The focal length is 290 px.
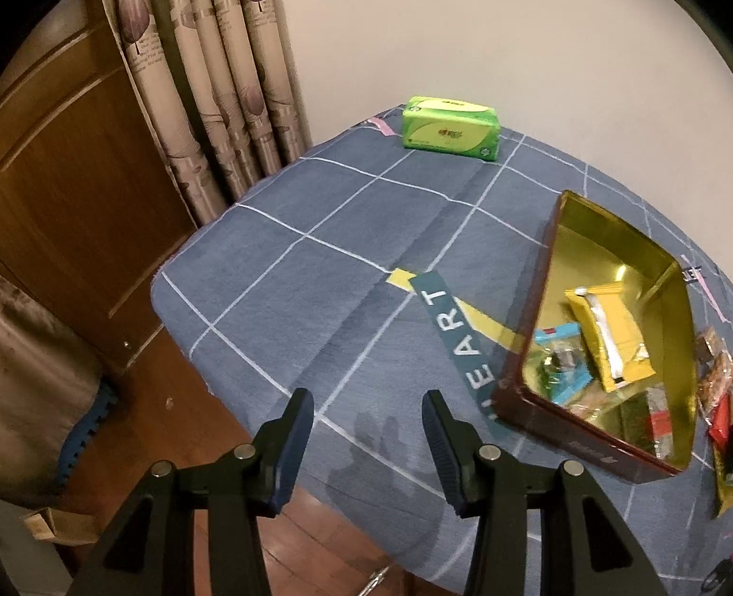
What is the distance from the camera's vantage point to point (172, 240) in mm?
667

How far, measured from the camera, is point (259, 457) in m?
0.07

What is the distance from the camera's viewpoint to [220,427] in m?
0.64

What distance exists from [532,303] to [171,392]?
91.0cm

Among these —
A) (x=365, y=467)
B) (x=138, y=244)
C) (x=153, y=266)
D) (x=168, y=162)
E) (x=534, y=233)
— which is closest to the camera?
(x=365, y=467)

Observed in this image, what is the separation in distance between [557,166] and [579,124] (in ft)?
0.39

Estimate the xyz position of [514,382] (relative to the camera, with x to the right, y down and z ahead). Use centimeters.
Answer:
(8.1, 4.5, 14.1)

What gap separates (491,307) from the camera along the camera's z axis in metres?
0.22

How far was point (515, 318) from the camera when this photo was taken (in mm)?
212

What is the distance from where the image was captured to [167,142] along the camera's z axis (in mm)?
482

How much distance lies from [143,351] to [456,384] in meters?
1.02

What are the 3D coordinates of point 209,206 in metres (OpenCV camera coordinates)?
(-0.409, -0.246, 0.663)

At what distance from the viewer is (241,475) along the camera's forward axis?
2.41 inches

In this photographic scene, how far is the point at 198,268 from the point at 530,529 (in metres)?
0.36

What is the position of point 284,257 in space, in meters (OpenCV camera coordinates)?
(-0.076, -0.039, 0.265)

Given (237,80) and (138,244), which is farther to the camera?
(138,244)

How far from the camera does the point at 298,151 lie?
0.79 meters

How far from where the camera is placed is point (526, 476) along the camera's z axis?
0.06m

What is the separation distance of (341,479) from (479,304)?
16.2 cm

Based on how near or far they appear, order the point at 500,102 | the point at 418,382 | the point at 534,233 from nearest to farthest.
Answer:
the point at 418,382, the point at 534,233, the point at 500,102

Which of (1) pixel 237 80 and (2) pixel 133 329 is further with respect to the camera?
(2) pixel 133 329

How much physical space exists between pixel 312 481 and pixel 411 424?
0.239 feet

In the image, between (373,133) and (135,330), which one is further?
(135,330)
